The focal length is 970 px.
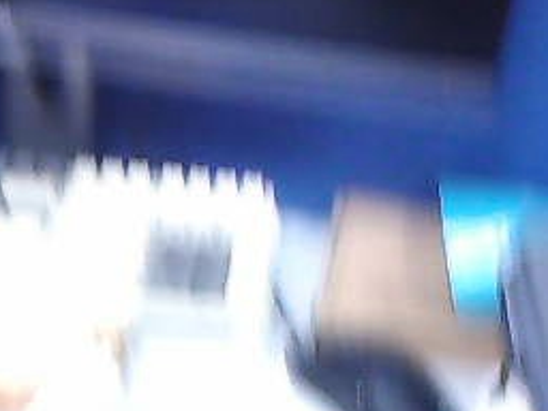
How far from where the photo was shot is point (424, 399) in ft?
1.732

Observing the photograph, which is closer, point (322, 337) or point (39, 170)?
point (322, 337)

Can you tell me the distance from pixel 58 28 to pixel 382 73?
0.203 m

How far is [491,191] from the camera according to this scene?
28.23 inches

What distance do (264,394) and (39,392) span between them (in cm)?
13.2

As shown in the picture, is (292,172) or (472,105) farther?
(292,172)

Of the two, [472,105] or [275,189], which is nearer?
[472,105]

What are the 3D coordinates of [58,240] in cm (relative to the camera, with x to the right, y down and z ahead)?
(-14.1, 2.3, 63.1)

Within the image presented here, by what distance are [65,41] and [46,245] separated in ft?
0.430

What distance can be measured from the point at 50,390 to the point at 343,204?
0.968 feet

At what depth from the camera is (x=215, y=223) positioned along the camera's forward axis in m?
0.654

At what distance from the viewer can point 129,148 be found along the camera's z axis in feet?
2.475

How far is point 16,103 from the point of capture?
70.3cm

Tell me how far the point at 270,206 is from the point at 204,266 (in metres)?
0.077

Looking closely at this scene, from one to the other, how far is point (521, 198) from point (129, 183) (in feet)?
0.931

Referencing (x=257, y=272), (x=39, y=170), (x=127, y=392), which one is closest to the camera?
(x=127, y=392)

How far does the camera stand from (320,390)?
56.0cm

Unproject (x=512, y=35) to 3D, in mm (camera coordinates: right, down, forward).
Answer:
(138, -99, 570)

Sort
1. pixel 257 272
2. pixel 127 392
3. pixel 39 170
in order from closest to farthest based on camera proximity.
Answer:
pixel 127 392 < pixel 257 272 < pixel 39 170

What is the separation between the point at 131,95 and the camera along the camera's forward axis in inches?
28.81

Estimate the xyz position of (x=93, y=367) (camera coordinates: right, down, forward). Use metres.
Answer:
(-0.101, 0.090, 0.538)

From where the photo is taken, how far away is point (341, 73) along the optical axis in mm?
591

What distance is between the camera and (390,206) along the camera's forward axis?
2.432 feet
